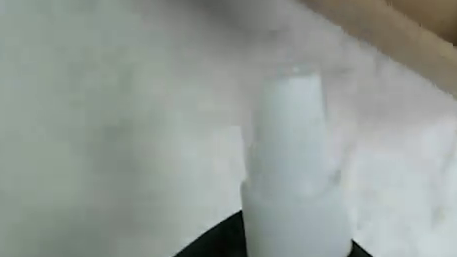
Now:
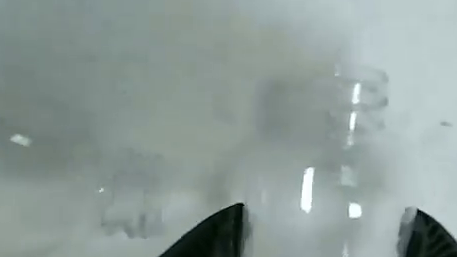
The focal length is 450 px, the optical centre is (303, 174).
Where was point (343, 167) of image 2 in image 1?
out of view
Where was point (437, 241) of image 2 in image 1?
on the gripper
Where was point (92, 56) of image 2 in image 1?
out of view
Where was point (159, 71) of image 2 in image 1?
out of view
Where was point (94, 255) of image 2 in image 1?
out of view
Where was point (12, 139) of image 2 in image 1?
out of view
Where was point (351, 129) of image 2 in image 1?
out of view
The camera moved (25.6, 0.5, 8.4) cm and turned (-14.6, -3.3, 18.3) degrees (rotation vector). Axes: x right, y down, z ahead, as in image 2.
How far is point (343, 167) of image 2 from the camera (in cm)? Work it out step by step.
Match in image 1: out of view, so can't triangulate
Estimated depth ≈ 12.1 cm
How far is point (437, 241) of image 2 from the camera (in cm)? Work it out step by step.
Match in image 1: it moves with the camera, so can't triangulate
Estimated depth ≈ 11.3 cm
